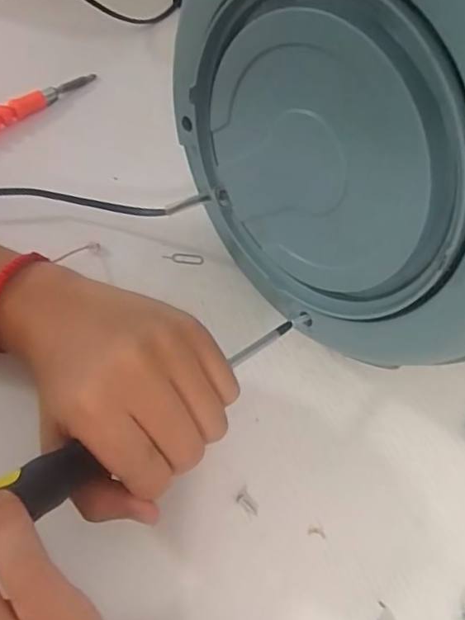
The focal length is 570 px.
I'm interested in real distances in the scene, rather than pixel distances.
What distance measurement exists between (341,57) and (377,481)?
23.2 centimetres

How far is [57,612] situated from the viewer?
0.21 m

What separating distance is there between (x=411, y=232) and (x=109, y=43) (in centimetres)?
39.9

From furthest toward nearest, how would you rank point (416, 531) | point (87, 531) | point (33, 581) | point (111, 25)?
point (111, 25), point (416, 531), point (87, 531), point (33, 581)

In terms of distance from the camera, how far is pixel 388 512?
330 mm

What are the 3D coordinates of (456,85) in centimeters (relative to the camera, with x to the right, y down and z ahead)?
(8.3, -8.3, 21.3)

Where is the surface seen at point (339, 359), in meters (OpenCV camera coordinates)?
(0.068, 0.032, 0.373)

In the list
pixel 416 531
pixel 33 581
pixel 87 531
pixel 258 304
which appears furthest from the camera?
pixel 258 304

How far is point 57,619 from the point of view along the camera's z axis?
20.7cm

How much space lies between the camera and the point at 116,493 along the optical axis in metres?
0.27

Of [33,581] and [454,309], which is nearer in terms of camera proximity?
[33,581]

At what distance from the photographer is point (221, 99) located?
0.997 ft

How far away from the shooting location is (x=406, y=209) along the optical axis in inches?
9.53

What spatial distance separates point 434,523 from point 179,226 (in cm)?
24.7

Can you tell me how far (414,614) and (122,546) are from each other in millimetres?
155

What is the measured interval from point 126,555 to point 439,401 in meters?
0.21

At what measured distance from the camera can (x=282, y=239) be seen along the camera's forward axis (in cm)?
32.0

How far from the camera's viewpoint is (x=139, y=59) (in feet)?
1.69

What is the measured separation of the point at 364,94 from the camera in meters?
0.24

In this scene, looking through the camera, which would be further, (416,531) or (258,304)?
(258,304)

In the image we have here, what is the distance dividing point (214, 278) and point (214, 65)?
0.483 feet

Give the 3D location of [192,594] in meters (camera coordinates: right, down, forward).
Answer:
(-0.020, 0.145, 0.294)

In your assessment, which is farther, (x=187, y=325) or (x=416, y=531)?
(x=416, y=531)
